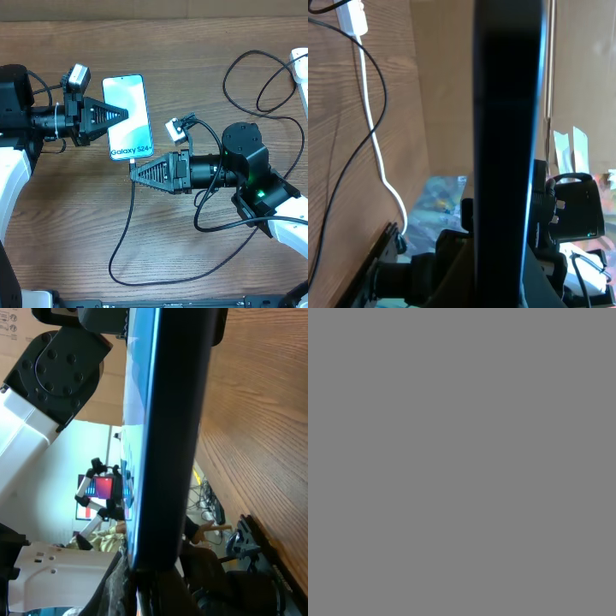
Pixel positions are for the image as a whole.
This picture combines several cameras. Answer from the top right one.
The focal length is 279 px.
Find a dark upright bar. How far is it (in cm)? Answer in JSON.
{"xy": [509, 128], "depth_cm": 4.7}
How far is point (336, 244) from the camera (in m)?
0.450
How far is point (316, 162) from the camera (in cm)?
40.7
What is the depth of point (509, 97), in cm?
4.5
